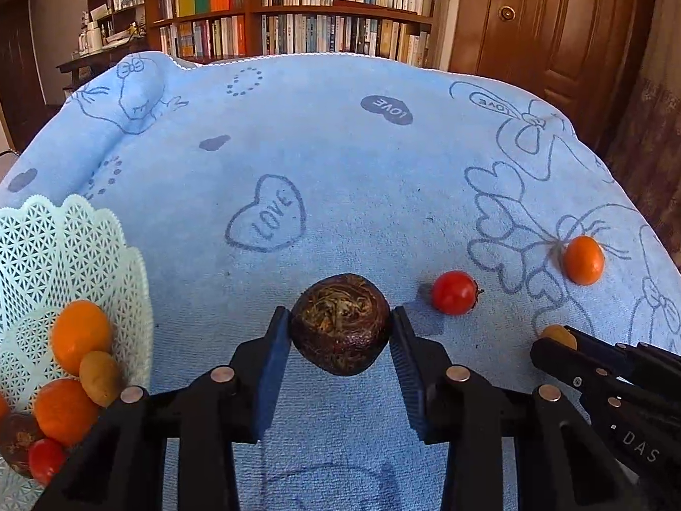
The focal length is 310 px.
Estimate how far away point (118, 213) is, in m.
0.210
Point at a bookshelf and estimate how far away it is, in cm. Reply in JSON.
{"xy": [331, 3], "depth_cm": 99.7}
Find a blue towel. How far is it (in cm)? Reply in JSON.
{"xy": [341, 150], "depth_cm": 28.9}
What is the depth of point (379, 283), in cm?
19.2
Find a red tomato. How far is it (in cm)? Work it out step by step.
Location: (454, 292)
Endpoints: (441, 313), (468, 273)
Apparent span = sqrt((468 - 441)^2 + (313 - 273)^2) = 48 px
Physical span ≈ 2.8 cm
Distance = focal length * physical span / apparent span = 310 * 2.8 / 48 = 18.1 cm
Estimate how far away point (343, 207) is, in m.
0.237
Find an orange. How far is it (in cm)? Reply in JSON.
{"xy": [583, 259], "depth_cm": 18.7}
